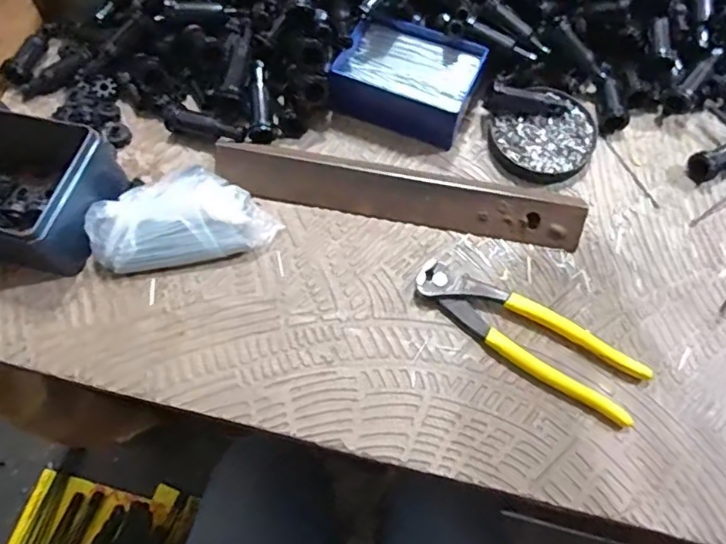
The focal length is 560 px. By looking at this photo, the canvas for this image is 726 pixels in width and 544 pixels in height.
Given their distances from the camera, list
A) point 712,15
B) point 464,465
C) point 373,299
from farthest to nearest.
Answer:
point 712,15, point 373,299, point 464,465

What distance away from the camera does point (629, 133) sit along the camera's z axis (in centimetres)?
46.8

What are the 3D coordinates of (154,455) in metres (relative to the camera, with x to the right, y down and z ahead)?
(-0.445, 0.393, 1.222)

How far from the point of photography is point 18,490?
1133mm

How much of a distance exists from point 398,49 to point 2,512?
3.830 ft

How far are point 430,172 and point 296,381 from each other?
19.8 cm

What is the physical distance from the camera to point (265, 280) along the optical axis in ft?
1.373

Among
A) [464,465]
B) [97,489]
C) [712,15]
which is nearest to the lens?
[464,465]

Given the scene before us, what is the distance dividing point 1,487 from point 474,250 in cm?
114.0

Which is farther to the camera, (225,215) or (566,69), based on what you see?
(566,69)

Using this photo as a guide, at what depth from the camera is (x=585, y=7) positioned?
18.49 inches

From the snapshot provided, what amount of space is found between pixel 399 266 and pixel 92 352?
0.742ft

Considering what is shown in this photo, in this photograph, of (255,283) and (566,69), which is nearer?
(255,283)

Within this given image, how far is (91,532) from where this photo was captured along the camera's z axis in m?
1.047

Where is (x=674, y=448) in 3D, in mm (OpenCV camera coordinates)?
(206, 116, 368)

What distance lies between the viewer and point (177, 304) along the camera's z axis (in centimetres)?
41.3

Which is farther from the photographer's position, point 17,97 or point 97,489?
point 97,489

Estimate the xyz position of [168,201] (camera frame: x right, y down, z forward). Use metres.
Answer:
(-0.142, -0.052, 0.409)

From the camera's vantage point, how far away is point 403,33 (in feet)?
1.525

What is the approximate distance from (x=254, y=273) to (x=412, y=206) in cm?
13.0

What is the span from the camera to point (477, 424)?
0.374 m

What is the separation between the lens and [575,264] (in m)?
0.420

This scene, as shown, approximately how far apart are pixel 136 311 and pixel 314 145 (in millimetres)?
192
